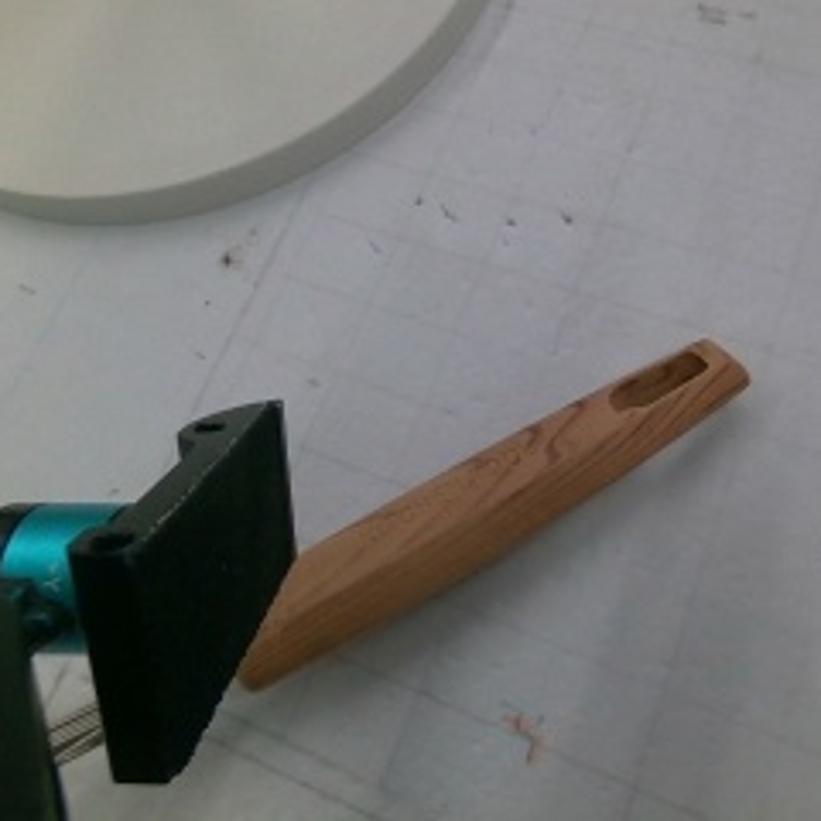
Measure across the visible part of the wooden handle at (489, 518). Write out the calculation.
Real size ≈ 1.9 cm
Edges: (459, 466), (507, 549)
Apparent size = √((507 − 459)² + (549 − 466)²) = 96 px
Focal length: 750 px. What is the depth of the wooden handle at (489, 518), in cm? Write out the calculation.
Distance from the camera = focal length × real size ÷ apparent size = 750 × 1.9 ÷ 96 = 14.8 cm
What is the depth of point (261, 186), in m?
0.197
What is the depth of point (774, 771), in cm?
14.4
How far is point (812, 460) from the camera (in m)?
0.162
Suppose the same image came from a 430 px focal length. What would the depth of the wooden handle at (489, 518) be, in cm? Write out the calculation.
Distance from the camera = focal length × real size ÷ apparent size = 430 × 1.9 ÷ 96 = 8.5 cm
